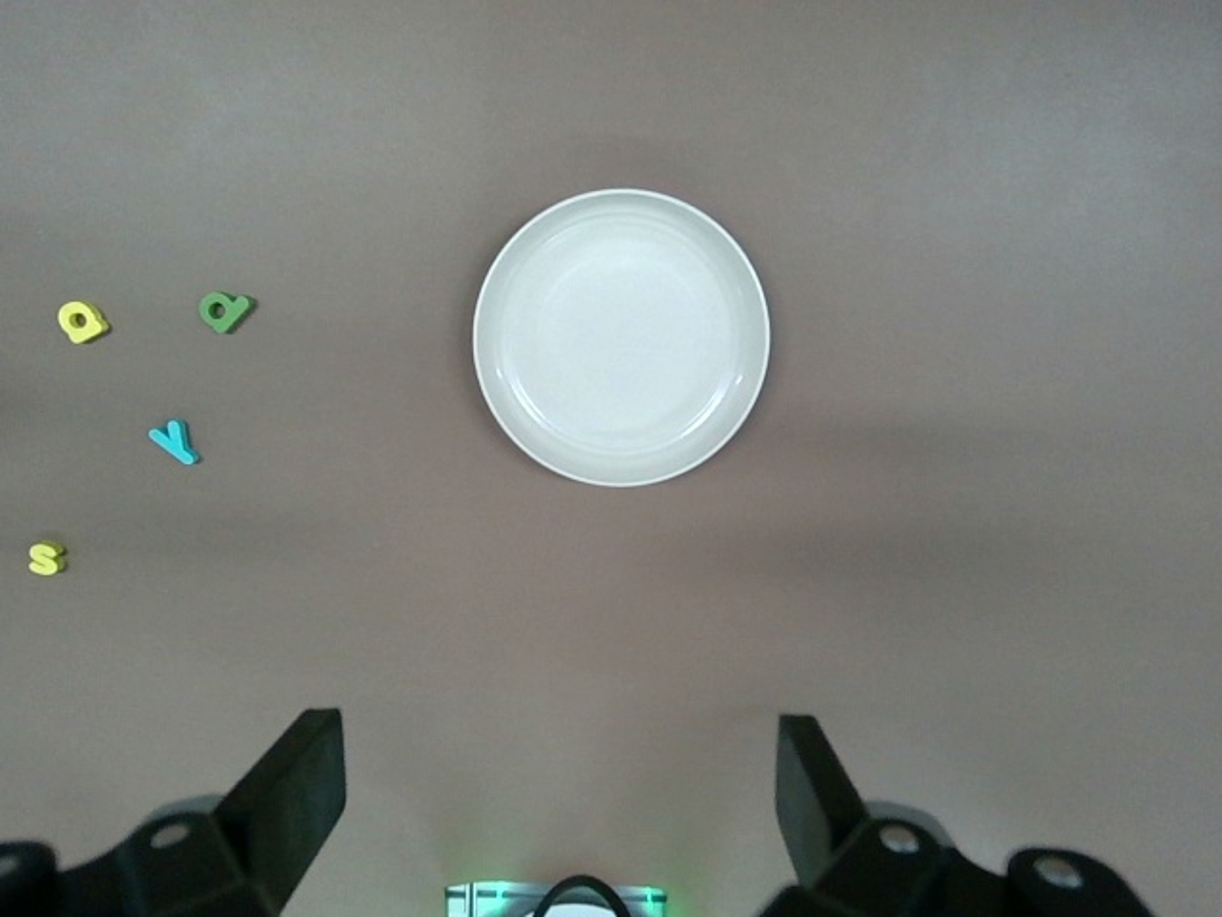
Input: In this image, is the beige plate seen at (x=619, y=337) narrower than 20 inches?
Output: yes
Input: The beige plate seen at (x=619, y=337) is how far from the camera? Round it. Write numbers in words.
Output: twenty inches
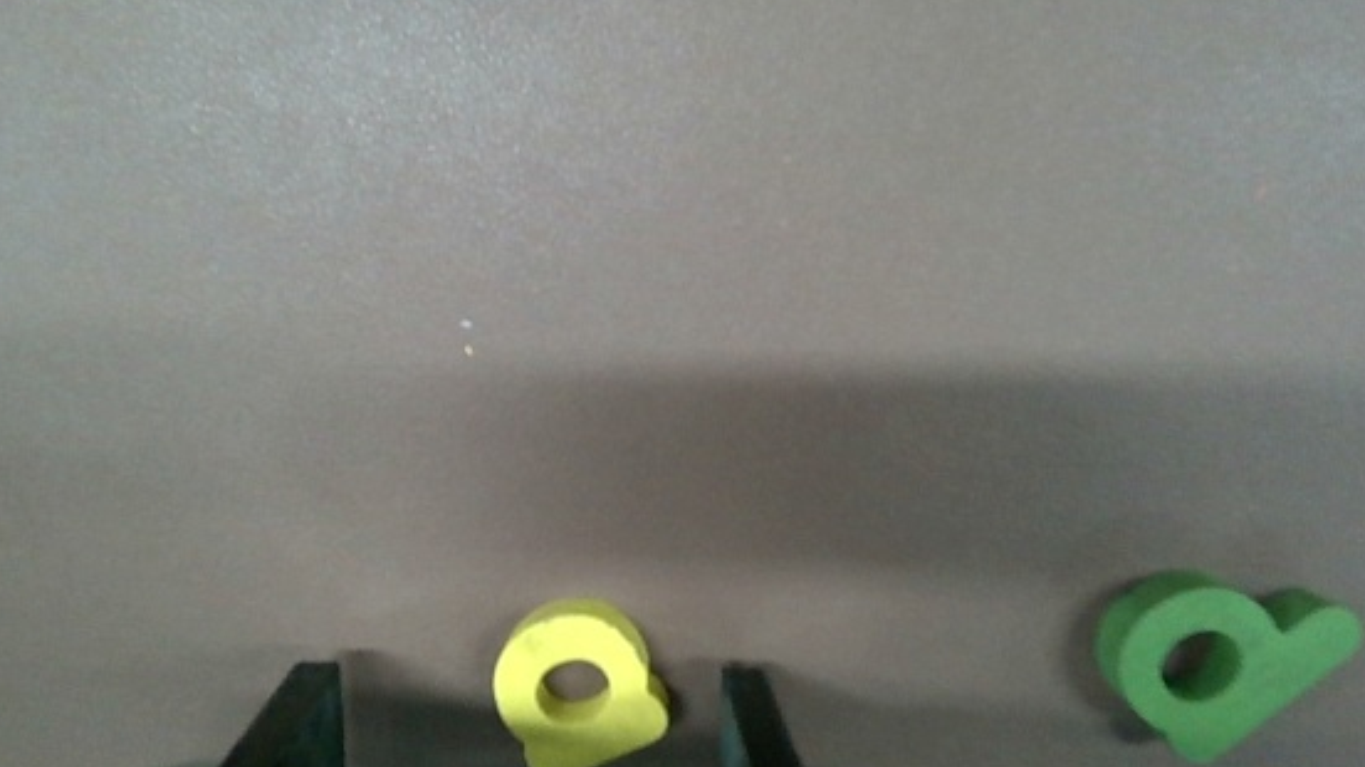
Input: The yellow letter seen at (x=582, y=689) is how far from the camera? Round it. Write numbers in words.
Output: six inches
